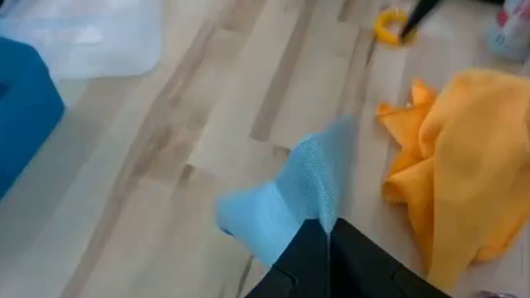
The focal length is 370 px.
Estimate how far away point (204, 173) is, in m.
0.335
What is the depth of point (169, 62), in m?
0.394
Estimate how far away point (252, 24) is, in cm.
42.5
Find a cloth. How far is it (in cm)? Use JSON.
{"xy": [473, 169], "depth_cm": 25.0}
